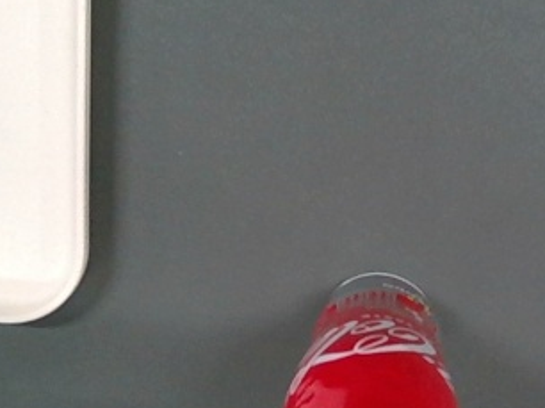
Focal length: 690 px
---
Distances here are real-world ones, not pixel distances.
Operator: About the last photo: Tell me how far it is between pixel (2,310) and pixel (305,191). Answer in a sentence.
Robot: In the real scene, pixel (2,310) and pixel (305,191) are separated by 13.9 cm, point to point.
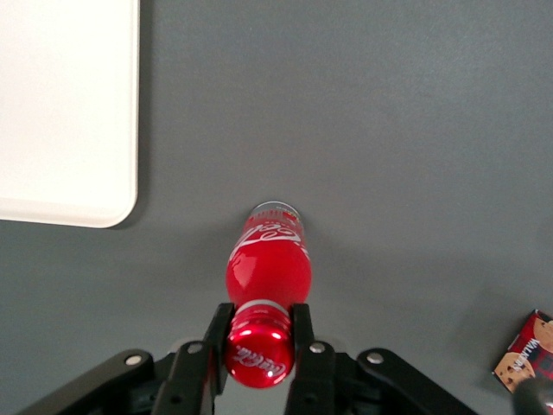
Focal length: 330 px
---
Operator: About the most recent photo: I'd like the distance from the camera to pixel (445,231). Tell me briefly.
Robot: Along the camera's viewing axis, pixel (445,231) is 31.0 cm out.
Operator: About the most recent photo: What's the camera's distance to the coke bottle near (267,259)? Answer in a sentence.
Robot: The distance from the camera to the coke bottle near (267,259) is 18.0 cm.
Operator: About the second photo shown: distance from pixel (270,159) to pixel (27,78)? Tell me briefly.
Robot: Pixel (270,159) and pixel (27,78) are 21.3 cm apart.
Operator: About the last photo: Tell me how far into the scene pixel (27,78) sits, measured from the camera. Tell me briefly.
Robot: The distance from the camera to pixel (27,78) is 27.4 cm.
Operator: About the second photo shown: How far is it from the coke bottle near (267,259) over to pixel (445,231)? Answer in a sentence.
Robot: The real-world distance between the coke bottle near (267,259) and pixel (445,231) is approximately 20.7 cm.
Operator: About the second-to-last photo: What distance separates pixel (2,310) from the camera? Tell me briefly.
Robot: In camera coordinates, pixel (2,310) has a depth of 31.2 cm.
